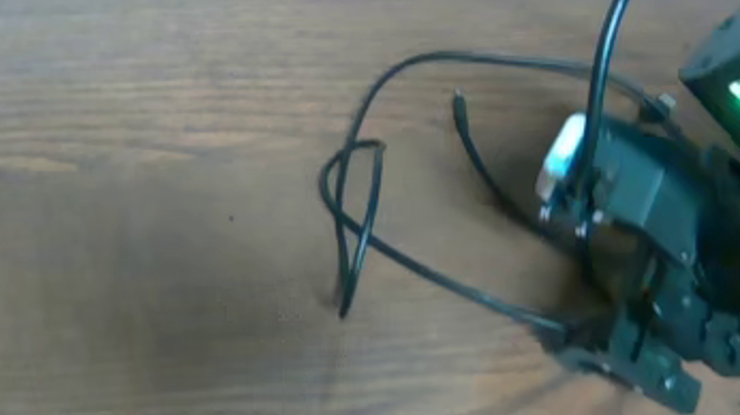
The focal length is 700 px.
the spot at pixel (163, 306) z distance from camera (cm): 39.5
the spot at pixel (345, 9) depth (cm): 54.9
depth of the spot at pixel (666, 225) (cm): 33.2
